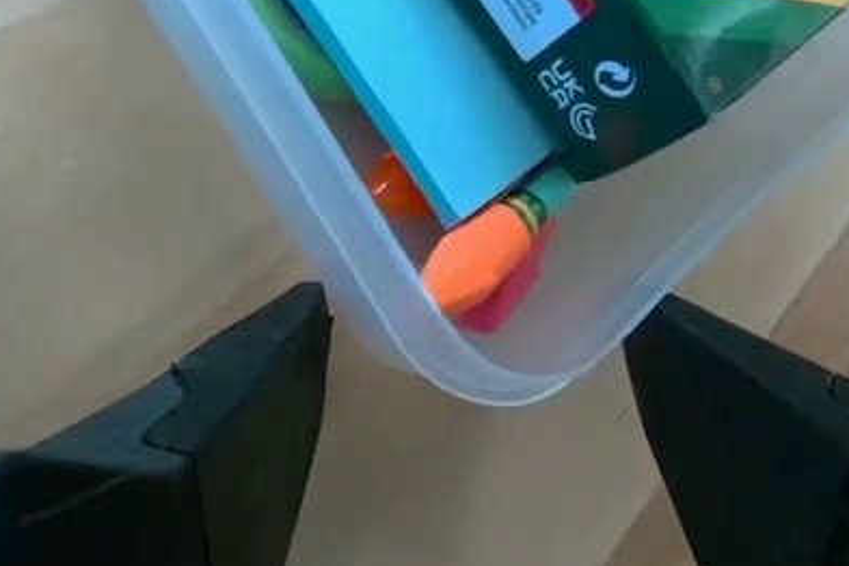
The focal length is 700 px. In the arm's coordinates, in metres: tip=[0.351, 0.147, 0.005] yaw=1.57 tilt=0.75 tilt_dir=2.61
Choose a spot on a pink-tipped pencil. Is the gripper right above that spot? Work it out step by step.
Pink-tipped pencil: at (476, 260)
Where the gripper would land: (475, 321)
Offset right in the picture ≈ -0.005 m
Offset up in the picture ≈ 0.008 m
Picture right, in the arm's axes = (cos(yaw), sin(yaw)) = (cos(1.57), sin(1.57)) = (0.001, 1.000)
Picture up, in the arm's axes = (-sin(yaw), cos(yaw)) = (-1.000, 0.001)
Move = offset right × picture right + offset up × picture up = -0.005 × (0.001, 1.000) + 0.008 × (-1.000, 0.001) = (-0.008, -0.005) m
Goal = tip + move = (0.351, 0.147) + (-0.008, -0.005) = (0.343, 0.142) m
Length of the move = √((-0.008)² + (-0.005)²) = 0.009 m
Lined up (within 0.02 m)? 0.009 < 0.02, so yes
